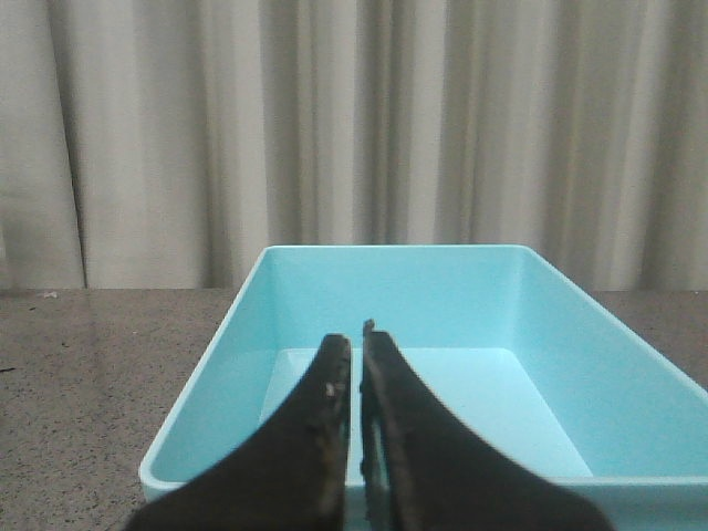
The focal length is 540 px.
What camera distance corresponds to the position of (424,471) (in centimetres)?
6.2

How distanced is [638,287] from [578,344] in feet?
1.254

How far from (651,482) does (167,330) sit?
47.1cm

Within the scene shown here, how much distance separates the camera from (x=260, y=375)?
0.413m

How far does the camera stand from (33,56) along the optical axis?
0.599 metres

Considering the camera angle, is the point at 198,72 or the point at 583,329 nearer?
the point at 583,329

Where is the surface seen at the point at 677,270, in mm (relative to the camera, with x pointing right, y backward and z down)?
(412, -703, 35)

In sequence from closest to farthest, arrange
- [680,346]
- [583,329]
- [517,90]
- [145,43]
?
[583,329], [680,346], [145,43], [517,90]

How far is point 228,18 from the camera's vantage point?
618mm

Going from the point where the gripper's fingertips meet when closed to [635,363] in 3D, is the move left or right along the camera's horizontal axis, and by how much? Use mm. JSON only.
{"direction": "right", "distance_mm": 154}

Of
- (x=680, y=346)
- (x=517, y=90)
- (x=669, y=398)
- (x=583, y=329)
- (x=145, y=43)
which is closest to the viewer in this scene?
(x=669, y=398)

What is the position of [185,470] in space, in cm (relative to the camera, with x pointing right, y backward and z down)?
(-7.3, -23.8, 9.8)

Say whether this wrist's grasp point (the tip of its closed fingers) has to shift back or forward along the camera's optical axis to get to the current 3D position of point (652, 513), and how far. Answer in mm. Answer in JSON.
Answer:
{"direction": "forward", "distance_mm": 83}

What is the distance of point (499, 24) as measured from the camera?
632mm

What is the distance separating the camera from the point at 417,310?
498 mm

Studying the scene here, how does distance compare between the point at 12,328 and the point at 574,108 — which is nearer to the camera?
the point at 12,328

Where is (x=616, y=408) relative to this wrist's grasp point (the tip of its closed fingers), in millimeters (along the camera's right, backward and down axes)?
(152, -202, 62)

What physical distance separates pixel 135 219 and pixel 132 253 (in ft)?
0.146

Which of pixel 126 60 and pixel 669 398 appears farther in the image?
pixel 126 60

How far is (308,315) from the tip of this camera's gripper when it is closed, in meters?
0.385

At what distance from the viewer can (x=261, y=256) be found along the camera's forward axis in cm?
45.5

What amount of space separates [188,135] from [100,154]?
103 millimetres

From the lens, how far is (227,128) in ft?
2.148

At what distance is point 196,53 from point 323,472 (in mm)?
648

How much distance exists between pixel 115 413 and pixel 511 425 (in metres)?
0.297

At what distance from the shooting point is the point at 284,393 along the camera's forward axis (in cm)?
43.6

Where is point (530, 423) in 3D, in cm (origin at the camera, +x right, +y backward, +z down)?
(12.7, -39.8, 13.0)
